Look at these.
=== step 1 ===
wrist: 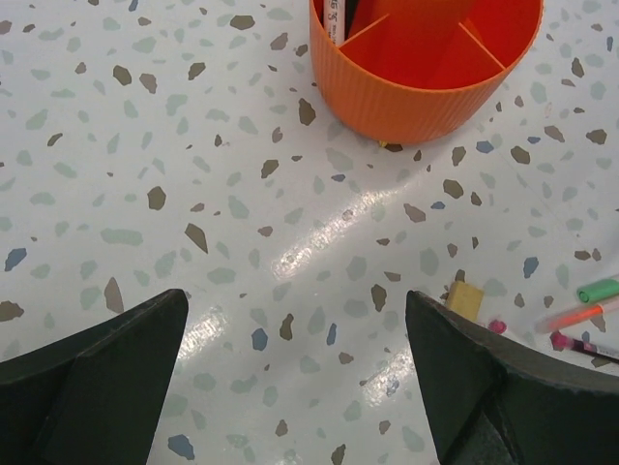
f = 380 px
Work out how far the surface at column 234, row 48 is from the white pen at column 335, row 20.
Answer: approximately 4.3 inches
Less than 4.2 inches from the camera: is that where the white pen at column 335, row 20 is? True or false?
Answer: false
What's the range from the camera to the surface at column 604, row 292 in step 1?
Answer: approximately 11.7 inches
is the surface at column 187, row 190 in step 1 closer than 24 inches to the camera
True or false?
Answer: true
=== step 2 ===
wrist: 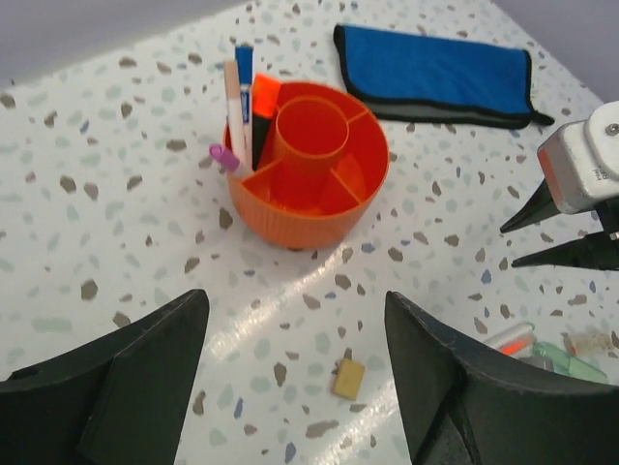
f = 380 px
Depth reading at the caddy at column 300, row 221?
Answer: approximately 12.3 inches
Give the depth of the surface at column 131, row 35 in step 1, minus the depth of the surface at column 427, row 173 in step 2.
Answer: -6.1 inches
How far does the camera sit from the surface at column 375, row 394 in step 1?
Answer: approximately 10.9 inches
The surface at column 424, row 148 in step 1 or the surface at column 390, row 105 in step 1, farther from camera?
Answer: the surface at column 424, row 148 in step 1
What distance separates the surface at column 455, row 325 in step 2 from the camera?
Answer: approximately 15.9 inches
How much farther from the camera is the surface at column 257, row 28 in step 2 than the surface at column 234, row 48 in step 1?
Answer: 7.1 inches
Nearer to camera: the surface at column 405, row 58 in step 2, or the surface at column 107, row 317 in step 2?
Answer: the surface at column 107, row 317 in step 2
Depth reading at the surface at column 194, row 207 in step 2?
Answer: approximately 15.4 inches
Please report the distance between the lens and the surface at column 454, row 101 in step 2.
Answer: approximately 20.7 inches
